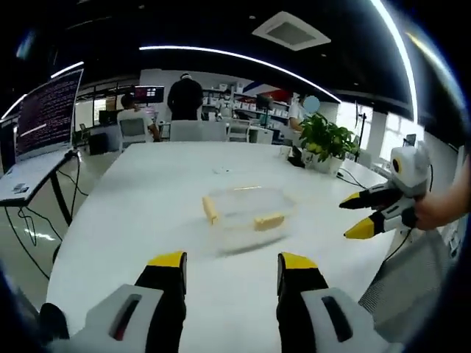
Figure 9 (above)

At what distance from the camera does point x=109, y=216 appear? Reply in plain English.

Seen from the camera, point x=109, y=216 lies at a depth of 27.5 cm.

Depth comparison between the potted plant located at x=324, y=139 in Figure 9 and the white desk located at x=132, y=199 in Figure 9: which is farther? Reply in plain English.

Of the potted plant located at x=324, y=139 in Figure 9 and the white desk located at x=132, y=199 in Figure 9, the one sitting further away is the potted plant.

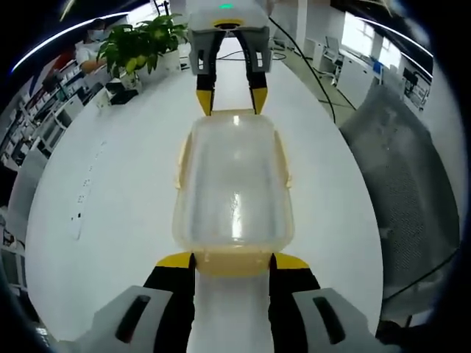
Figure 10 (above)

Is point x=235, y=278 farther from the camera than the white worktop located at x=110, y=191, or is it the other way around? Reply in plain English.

Of point x=235, y=278 and the white worktop located at x=110, y=191, the one sitting further away is the white worktop located at x=110, y=191.

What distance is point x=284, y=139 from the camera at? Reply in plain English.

The picture puts point x=284, y=139 at a depth of 27.5 cm.

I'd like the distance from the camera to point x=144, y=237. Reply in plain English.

From the lens, point x=144, y=237 is about 19.2 cm away.

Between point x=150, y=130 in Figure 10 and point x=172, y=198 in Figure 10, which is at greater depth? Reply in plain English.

For point x=150, y=130 in Figure 10 versus point x=172, y=198 in Figure 10, the deeper object is point x=150, y=130 in Figure 10.

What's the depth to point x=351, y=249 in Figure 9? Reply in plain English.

Point x=351, y=249 in Figure 9 is at a depth of 26.7 cm.

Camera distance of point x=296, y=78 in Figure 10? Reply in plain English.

Along the camera's viewing axis, point x=296, y=78 in Figure 10 is 44.2 cm out.

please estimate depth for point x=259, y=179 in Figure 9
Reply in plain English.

Point x=259, y=179 in Figure 9 has a depth from the camera of 58.1 cm.

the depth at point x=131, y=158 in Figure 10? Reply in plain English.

The depth of point x=131, y=158 in Figure 10 is 27.0 cm.

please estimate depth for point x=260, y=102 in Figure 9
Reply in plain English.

Relative to the camera, point x=260, y=102 in Figure 9 sits at a depth of 412.9 cm.

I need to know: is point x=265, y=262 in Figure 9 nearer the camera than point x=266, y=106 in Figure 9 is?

yes

